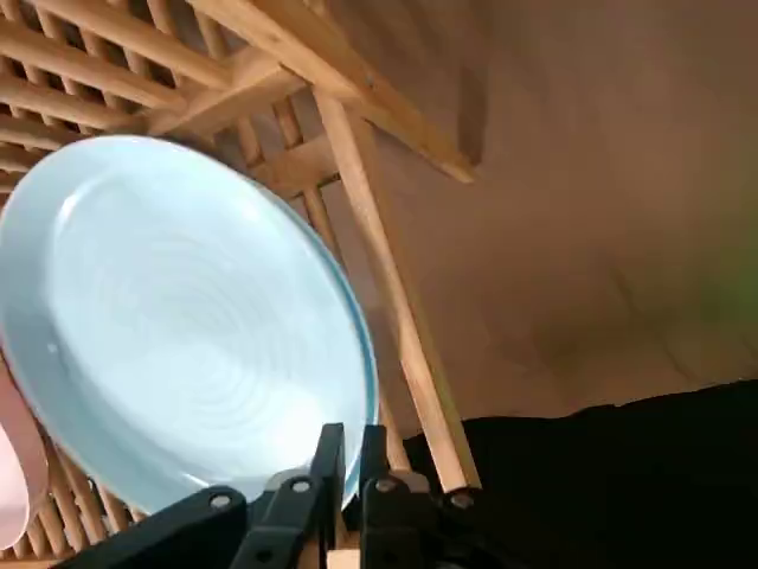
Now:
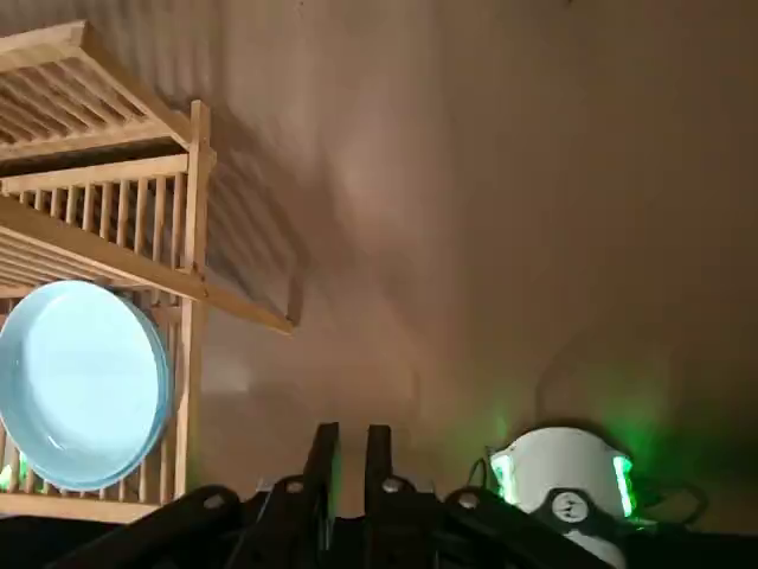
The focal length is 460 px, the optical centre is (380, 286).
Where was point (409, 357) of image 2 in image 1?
[691, 153]
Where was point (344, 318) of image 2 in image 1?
[566, 116]
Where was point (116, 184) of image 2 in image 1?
out of view
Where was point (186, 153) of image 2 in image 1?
out of view
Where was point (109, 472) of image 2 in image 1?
hidden
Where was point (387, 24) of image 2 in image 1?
out of view
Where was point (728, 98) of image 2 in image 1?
out of view
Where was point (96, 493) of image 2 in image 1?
hidden
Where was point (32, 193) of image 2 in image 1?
out of view
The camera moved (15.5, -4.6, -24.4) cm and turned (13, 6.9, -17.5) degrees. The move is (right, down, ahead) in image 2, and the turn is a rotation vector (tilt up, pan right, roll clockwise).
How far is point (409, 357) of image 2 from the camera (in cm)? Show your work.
In image 1: (691, 153)
Lens distortion: small
With the camera's turn undone = (691, 153) rotated by (-13, -6.9, 17.5) degrees = (620, 347)
Disparity in x = 620 - 409 = 211 px
Pixels from centre = 620 - 380 = 240 px
Depth = (focal length * move right - pixels from centre * move ahead) / disparity = (460 * 15.5 - 240 * (-24.4)) / 211 = (7130 - (-5856)) / 211 = 12986 / 211 = 61.5 cm
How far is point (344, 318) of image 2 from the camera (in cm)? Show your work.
In image 1: (566, 116)
Lens distortion: small
With the camera's turn undone = (566, 116) rotated by (-13, -6.9, 17.5) degrees = (522, 280)
Disparity in x = 522 - 344 = 178 px
Pixels from centre = 522 - 380 = 142 px
Depth = (focal length * move right - pixels from centre * move ahead) / disparity = (460 * 15.5 - 142 * (-24.4)) / 178 = (7130 - (-3464.8)) / 178 = 10594.8 / 178 = 59.5 cm
